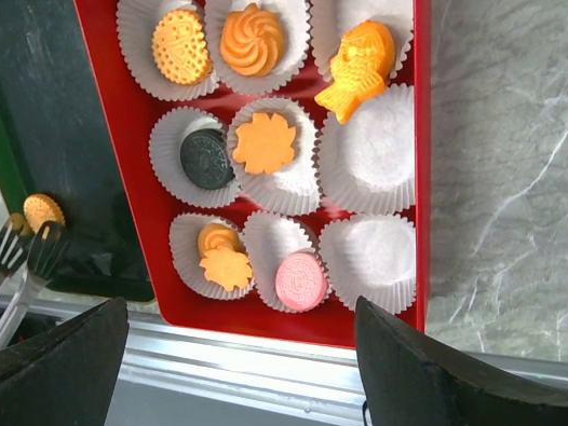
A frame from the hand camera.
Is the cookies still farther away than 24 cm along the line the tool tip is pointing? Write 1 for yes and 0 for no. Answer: 0
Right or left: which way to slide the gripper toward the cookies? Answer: right
